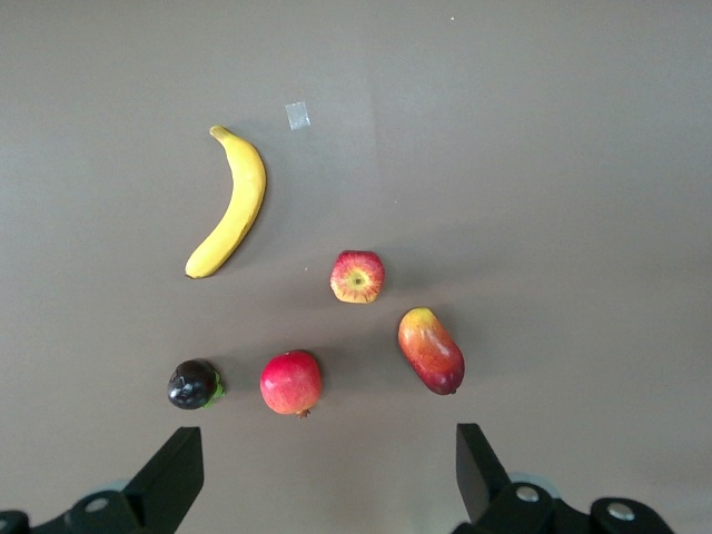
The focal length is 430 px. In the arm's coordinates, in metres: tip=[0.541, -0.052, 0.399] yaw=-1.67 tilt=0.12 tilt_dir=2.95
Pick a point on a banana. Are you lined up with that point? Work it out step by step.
Banana: at (234, 227)
Where the gripper would land: (353, 263)
Gap right in the image ≈ -0.144 m
Gap up in the image ≈ 0.043 m
Image right, in the arm's axes = (cos(yaw), sin(yaw)) = (cos(-1.67), sin(-1.67)) = (-0.099, -0.995)
Image up, in the arm's axes = (-sin(yaw), cos(yaw)) = (0.995, -0.099)
Move = gap right × image right + gap up × image up = -0.144 × (-0.099, -0.995) + 0.043 × (0.995, -0.099) = (0.057, 0.139) m
Target = tip + move = (0.541, -0.052) + (0.057, 0.139) = (0.598, 0.087) m
Length of the move = √(0.057² + 0.139²) = 0.150 m
Lined up (within 0.02 m)? 0.150 ≥ 0.02, so no
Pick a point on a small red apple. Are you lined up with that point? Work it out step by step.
Small red apple: at (357, 275)
Where the gripper would land: (353, 263)
Gap right in the image ≈ 0.004 m
Gap up in the image ≈ -0.013 m
Image right, in the arm's axes = (cos(yaw), sin(yaw)) = (cos(-1.67), sin(-1.67)) = (-0.099, -0.995)
Image up, in the arm's axes = (-sin(yaw), cos(yaw)) = (0.995, -0.099)
Move = gap right × image right + gap up × image up = 0.004 × (-0.099, -0.995) + (-0.013) × (0.995, -0.099) = (-0.013, -0.003) m
Target = tip + move = (0.541, -0.052) + (-0.013, -0.003) = (0.528, -0.055) m
Length of the move = √((-0.013)² + (-0.003)²) = 0.013 m
Lined up (within 0.02 m)? 0.013 < 0.02, so yes
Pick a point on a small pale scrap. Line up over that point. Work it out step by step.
Small pale scrap: at (297, 116)
Where the gripper would land: (353, 263)
Gap right in the image ≈ -0.066 m
Gap up in the image ≈ 0.174 m
Image right, in the arm's axes = (cos(yaw), sin(yaw)) = (cos(-1.67), sin(-1.67)) = (-0.099, -0.995)
Image up, in the arm's axes = (-sin(yaw), cos(yaw)) = (0.995, -0.099)
Move = gap right × image right + gap up × image up = -0.066 × (-0.099, -0.995) + 0.174 × (0.995, -0.099) = (0.180, 0.048) m
Target = tip + move = (0.541, -0.052) + (0.180, 0.048) = (0.721, -0.004) m
Length of the move = √(0.180² + 0.048²) = 0.186 m
Lined up before the move (within 0.02 m)? 0.186 ≥ 0.02, so no
